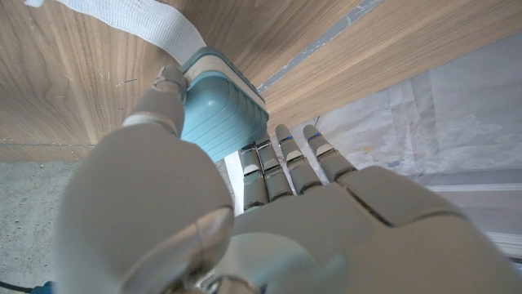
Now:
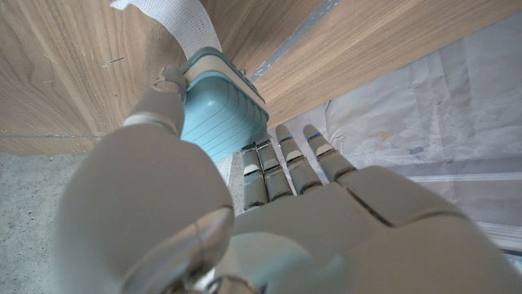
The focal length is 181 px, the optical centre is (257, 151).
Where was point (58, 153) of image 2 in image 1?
[50, 160]
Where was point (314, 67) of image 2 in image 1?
[305, 89]
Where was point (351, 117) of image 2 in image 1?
[337, 132]
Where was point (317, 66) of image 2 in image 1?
[308, 88]
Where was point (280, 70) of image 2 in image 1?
[276, 91]
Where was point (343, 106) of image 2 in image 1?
[331, 122]
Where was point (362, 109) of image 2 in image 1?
[347, 125]
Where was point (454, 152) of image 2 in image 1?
[424, 166]
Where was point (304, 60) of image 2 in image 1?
[297, 83]
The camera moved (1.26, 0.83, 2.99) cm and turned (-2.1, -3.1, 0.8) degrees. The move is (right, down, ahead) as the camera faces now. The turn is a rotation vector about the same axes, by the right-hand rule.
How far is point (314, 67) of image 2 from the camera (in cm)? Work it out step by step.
Match in image 1: (305, 89)
Lens distortion: small, but non-square pixels can throw off triangulation
Depth: about 31.4 cm
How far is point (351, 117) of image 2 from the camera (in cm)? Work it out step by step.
Match in image 1: (337, 132)
Lens distortion: small
Without the rotation = (337, 132) rotated by (2.1, 3.1, -0.8) degrees = (349, 123)
Parallax in y = 123 - 117 = 6 px, too small to triangulate
Depth: about 44.2 cm
